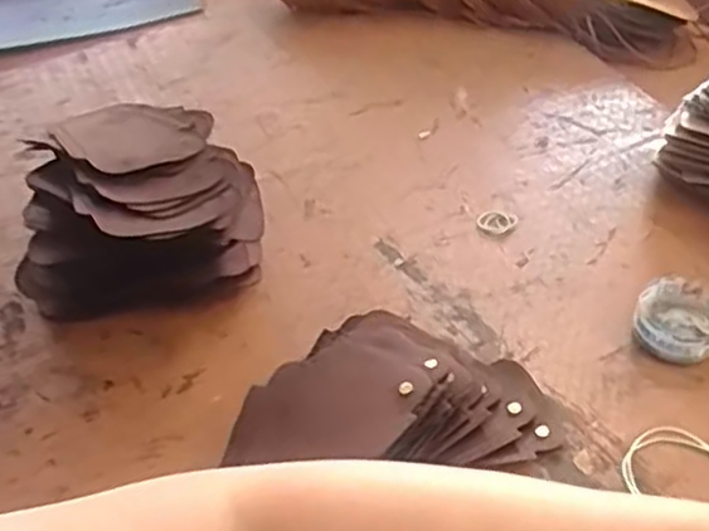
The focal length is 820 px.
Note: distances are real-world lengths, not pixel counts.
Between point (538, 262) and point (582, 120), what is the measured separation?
0.746ft

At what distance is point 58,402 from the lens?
56.8cm

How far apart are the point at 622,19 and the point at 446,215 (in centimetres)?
40.8

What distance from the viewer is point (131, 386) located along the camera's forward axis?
0.577 m

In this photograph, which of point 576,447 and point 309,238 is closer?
point 576,447

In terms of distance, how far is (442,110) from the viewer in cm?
81.8

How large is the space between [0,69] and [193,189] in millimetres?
430

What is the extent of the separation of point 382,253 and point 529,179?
17.2 centimetres

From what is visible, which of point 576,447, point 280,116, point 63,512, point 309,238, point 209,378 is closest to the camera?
point 63,512

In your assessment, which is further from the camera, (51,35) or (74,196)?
(51,35)

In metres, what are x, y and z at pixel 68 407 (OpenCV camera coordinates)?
(-0.181, 0.091, 0.562)

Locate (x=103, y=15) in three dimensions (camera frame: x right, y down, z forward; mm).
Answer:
(-287, -291, 995)

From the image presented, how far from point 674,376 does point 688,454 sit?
6.9cm

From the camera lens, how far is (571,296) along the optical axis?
62.0 cm

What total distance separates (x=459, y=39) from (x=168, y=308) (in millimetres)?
500

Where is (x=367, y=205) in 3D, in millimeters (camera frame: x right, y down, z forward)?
(12, -52, 712)

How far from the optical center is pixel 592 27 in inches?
36.25

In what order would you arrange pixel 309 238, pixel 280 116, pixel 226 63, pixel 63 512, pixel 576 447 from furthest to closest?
pixel 226 63
pixel 280 116
pixel 309 238
pixel 576 447
pixel 63 512

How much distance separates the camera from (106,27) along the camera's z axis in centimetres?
99.5

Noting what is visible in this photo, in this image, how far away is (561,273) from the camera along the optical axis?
64.1 cm

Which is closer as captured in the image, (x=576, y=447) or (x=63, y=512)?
(x=63, y=512)

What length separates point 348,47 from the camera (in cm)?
93.9

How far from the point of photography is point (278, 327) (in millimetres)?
605
